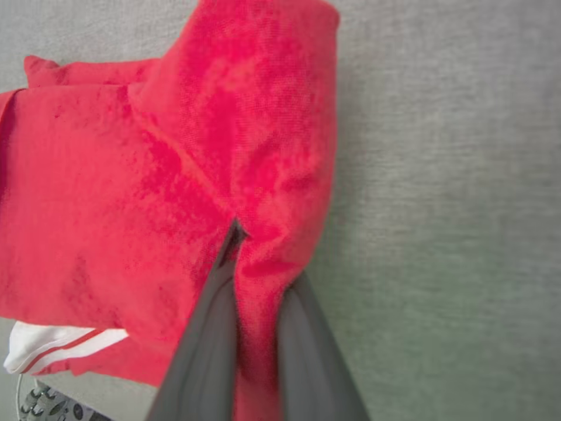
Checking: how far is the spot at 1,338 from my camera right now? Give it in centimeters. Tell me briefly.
Around 18.8 cm.
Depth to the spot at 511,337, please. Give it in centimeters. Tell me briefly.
10.1 cm.
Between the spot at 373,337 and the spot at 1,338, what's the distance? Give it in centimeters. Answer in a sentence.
It's about 26.1 cm.
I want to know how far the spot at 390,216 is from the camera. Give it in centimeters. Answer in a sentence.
The spot at 390,216 sits about 11.1 cm away.
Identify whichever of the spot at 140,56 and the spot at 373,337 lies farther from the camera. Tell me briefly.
The spot at 140,56, by depth.
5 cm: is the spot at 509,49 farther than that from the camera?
yes
